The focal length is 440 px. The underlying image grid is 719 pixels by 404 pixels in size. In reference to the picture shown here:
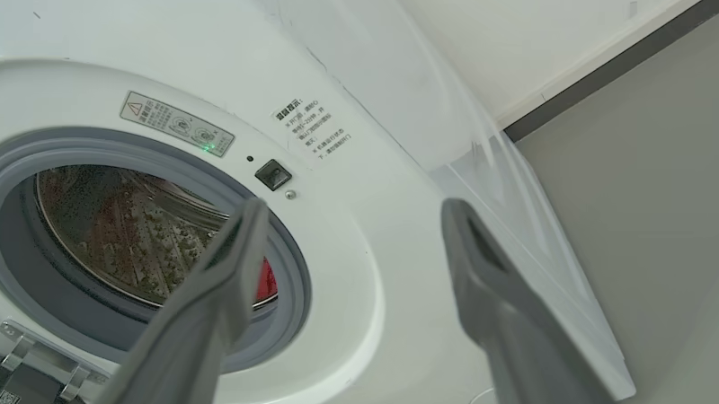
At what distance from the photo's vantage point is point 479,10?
810 mm

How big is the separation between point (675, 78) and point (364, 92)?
2.394 ft

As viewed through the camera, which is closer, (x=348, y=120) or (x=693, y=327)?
(x=348, y=120)

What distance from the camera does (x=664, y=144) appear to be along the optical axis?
702mm

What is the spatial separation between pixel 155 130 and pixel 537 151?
78.5cm

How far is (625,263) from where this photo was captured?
630mm

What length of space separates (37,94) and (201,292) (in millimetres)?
327

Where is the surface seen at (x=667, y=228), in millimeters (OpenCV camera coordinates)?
(430, 37, 616)

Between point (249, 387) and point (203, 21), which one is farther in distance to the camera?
point (249, 387)

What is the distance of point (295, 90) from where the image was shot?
0.923 ft

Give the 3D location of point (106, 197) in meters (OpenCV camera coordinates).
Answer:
(-0.437, -0.008, 0.740)

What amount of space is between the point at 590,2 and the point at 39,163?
2.874 feet

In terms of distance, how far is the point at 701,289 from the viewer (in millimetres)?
537

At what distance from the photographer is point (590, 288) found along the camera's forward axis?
0.626m

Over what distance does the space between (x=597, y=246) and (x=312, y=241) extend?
0.494m

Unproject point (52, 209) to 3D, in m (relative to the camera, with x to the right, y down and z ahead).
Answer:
(-0.379, 0.009, 0.525)

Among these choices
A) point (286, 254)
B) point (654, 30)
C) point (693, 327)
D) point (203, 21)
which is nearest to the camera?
point (203, 21)

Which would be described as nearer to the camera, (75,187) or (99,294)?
(99,294)

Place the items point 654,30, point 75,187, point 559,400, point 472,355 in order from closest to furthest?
point 559,400 → point 472,355 → point 75,187 → point 654,30

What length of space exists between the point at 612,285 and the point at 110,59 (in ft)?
2.158

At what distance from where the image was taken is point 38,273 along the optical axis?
0.488 m

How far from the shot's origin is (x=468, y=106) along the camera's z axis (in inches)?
27.35

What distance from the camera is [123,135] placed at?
33.3cm
